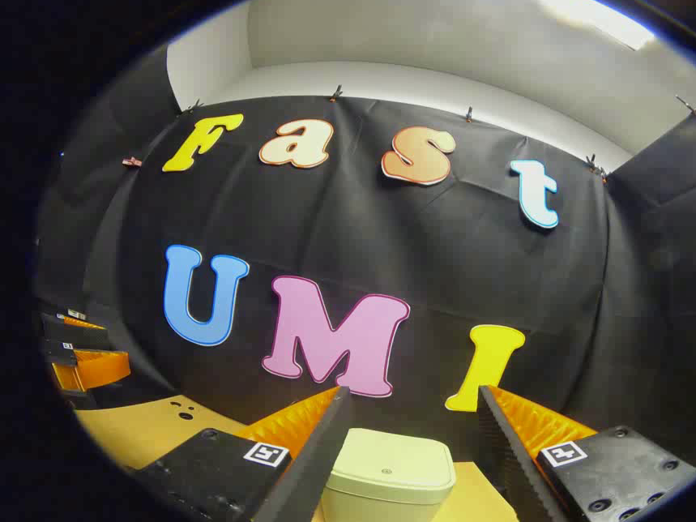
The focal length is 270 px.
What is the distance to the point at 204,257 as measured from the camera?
2.186 feet

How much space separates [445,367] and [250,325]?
1.691 ft

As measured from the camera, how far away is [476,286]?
0.573 metres

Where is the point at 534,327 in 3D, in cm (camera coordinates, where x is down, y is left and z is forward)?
(19.4, -47.2, 52.5)

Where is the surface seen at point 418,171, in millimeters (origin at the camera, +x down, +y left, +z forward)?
(-284, -181, 665)

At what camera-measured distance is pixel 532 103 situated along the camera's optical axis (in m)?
0.840

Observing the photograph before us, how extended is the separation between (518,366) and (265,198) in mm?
862

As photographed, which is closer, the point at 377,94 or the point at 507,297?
the point at 507,297

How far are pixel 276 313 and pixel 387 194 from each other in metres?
0.444

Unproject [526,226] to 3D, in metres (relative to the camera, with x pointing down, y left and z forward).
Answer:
(-0.120, -0.480, 0.590)

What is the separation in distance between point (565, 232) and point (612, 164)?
30.80 inches

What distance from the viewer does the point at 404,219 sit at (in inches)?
25.04

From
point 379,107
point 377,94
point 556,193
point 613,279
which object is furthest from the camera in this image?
point 377,94

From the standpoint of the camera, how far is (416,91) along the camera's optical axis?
87.8 centimetres

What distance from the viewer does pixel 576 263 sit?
0.537m

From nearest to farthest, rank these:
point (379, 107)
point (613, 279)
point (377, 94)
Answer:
point (613, 279) → point (379, 107) → point (377, 94)

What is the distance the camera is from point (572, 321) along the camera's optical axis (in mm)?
499

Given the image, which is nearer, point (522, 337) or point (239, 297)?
point (522, 337)

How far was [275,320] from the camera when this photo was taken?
636 millimetres

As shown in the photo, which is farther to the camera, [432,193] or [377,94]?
[377,94]

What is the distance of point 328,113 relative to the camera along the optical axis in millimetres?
775

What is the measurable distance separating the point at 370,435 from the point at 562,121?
1606mm

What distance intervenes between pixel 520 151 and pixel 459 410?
950mm
